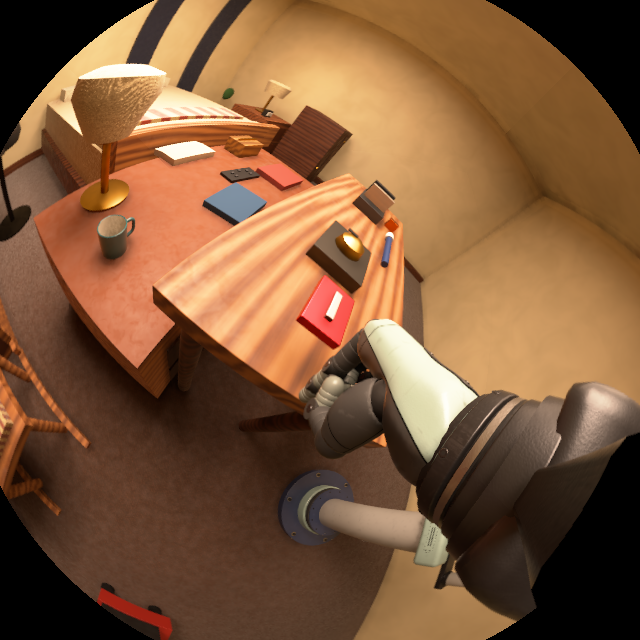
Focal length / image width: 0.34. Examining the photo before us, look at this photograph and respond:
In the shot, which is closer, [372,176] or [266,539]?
[266,539]

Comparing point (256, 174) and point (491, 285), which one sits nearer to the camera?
point (256, 174)

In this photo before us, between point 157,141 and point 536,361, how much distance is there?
9.172 feet

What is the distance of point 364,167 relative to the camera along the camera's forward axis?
2.495m

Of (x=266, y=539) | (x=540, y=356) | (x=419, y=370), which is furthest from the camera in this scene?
(x=540, y=356)

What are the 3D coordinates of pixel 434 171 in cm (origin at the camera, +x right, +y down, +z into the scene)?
(156.1, -202.4, 218.6)

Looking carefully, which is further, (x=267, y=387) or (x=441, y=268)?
(x=441, y=268)

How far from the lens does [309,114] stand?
1.743 m

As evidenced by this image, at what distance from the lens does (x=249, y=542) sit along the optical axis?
60.4 centimetres

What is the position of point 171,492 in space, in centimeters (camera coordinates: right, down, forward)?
(-63.5, 73.8, 56.1)

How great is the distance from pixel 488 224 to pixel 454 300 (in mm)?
1411

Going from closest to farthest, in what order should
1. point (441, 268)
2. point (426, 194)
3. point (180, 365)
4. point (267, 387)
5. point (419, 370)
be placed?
point (419, 370) < point (267, 387) < point (180, 365) < point (426, 194) < point (441, 268)

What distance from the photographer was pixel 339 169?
2.620 m

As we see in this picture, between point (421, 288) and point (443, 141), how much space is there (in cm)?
233.2

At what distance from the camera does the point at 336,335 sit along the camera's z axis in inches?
10.18

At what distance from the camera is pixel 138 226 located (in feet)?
1.516

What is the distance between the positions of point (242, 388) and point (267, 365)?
83.8 centimetres

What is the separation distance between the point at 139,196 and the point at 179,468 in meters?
1.092

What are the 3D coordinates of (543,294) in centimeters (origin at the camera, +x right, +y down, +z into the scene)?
(209.9, -24.0, 125.3)

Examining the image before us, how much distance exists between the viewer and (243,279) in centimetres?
33.2

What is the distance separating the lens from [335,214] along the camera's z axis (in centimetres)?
66.0

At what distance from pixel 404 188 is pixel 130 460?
3.730 meters

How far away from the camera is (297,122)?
184.6 centimetres
